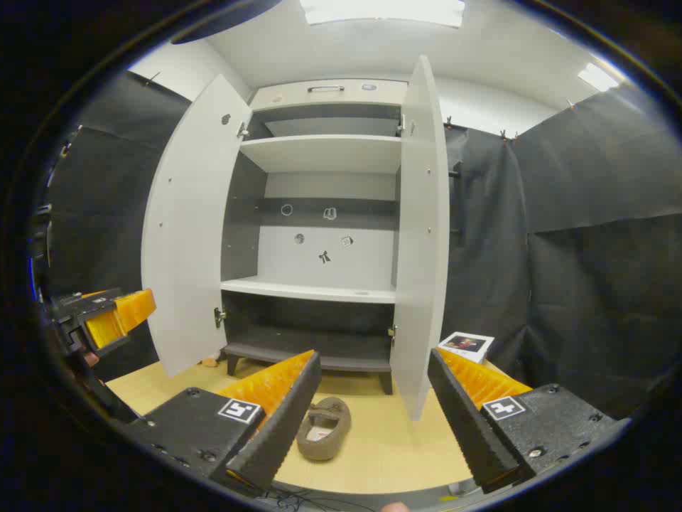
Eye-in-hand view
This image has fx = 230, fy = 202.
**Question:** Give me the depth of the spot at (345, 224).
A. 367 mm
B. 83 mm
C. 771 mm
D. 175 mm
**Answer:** C

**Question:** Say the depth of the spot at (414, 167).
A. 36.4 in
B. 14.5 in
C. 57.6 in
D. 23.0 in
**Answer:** B

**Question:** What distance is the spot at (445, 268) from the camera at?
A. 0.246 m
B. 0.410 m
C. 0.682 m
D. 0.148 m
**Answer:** A

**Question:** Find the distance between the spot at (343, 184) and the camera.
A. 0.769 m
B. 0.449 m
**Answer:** A

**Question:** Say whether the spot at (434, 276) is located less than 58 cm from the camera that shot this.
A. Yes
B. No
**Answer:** A

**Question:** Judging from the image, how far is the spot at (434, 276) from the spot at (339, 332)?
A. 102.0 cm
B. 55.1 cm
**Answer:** B

